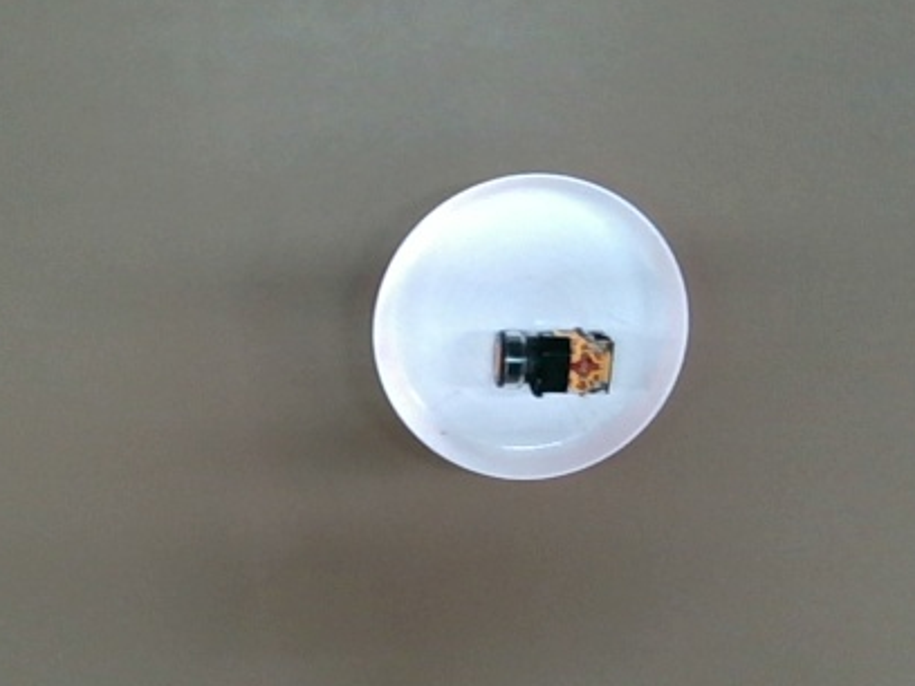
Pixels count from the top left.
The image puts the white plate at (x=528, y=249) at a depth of 514 millimeters.
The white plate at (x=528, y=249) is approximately 186 millimeters in width.
